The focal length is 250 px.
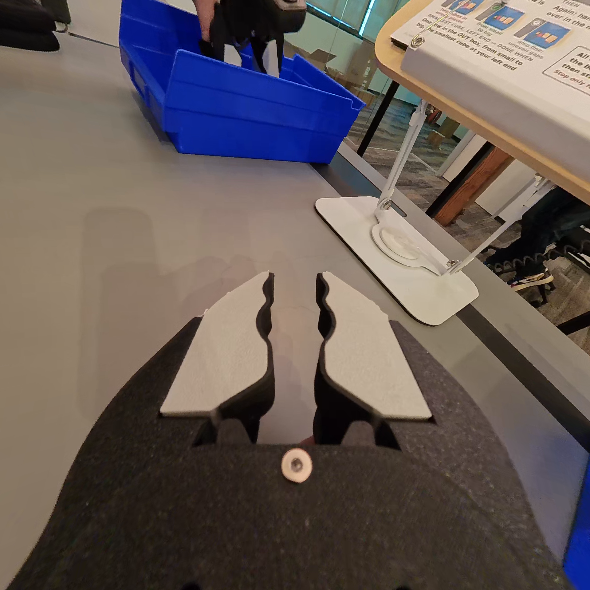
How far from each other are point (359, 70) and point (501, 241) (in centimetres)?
454.6

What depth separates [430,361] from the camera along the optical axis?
77mm

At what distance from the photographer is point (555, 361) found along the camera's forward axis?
308 millimetres

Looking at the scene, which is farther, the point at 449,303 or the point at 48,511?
the point at 449,303

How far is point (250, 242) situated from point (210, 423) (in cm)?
21.3

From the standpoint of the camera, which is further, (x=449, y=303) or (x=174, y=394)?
(x=449, y=303)

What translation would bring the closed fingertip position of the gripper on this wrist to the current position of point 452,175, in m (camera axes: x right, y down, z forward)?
(2.193, -1.652, 3.304)

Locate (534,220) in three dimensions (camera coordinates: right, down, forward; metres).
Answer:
(1.595, -0.495, 1.646)

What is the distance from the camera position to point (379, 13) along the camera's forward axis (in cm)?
482.1

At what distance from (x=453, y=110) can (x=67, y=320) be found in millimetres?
347

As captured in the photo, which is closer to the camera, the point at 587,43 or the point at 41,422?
the point at 41,422

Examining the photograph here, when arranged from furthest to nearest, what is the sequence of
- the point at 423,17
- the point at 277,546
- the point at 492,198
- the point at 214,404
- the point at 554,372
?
the point at 492,198 → the point at 554,372 → the point at 423,17 → the point at 214,404 → the point at 277,546

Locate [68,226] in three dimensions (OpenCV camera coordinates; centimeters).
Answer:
(-17.8, -5.4, 19.5)

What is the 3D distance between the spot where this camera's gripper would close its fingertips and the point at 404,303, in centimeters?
17.7

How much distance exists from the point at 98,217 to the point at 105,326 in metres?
0.11

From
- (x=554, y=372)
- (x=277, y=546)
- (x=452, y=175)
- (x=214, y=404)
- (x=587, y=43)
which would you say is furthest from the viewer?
(x=452, y=175)

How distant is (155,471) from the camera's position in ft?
0.16

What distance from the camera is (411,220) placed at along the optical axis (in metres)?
0.43

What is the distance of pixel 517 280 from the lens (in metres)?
1.87

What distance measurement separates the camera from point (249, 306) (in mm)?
98

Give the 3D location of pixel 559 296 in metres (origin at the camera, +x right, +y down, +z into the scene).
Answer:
(2.491, 0.016, 2.332)

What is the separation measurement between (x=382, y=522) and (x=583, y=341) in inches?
117.60

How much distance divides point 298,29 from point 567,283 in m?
3.71

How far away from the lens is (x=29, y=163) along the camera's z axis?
0.723 ft

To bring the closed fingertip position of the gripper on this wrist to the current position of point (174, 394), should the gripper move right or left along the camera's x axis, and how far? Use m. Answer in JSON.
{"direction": "left", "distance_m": 0.033}

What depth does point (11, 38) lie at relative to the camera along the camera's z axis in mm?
330

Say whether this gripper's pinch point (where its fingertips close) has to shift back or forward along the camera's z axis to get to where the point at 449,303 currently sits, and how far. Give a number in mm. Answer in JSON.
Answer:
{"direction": "forward", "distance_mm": 158}
